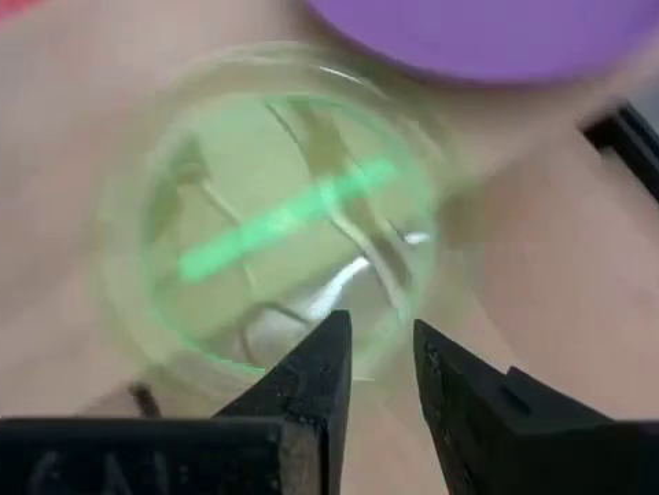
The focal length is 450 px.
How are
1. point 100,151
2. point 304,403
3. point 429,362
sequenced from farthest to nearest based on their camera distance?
point 100,151 > point 429,362 > point 304,403

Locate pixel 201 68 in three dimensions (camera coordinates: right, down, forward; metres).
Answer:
(-0.061, -0.086, 0.214)

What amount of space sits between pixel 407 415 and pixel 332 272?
0.534 feet

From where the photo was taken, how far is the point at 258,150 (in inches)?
7.86

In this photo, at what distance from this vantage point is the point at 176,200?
19.6cm

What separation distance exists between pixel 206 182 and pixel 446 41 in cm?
12.2

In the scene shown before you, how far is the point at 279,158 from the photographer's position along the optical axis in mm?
198

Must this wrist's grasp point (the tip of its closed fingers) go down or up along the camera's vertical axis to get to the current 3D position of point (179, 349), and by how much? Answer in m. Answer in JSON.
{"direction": "down", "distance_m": 0.021}

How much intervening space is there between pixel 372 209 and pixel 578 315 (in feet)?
0.696

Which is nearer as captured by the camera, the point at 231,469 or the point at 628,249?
the point at 231,469

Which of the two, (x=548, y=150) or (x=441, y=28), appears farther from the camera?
(x=548, y=150)

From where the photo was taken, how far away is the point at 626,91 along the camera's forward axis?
197 mm

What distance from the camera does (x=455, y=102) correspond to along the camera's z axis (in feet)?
0.647

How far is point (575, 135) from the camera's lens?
350mm

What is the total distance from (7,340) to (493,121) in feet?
0.738

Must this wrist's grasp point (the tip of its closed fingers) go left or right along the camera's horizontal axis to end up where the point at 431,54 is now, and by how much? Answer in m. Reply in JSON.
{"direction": "right", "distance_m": 0.032}

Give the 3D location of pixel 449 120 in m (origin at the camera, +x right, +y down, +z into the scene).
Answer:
(0.053, -0.056, 0.196)

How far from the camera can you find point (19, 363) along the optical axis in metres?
0.179

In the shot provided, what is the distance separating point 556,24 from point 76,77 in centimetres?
22.4

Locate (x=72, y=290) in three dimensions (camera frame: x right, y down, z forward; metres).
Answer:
(-0.108, 0.018, 0.187)

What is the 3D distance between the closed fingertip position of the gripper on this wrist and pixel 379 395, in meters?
0.214

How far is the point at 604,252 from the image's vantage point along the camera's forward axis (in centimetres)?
32.4

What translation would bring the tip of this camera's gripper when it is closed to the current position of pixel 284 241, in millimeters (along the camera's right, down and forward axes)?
(-30, -22, 78)

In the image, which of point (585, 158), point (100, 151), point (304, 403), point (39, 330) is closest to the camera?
point (304, 403)

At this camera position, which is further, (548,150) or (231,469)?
(548,150)

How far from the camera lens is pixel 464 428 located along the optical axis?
72mm

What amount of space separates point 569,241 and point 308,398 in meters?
0.320
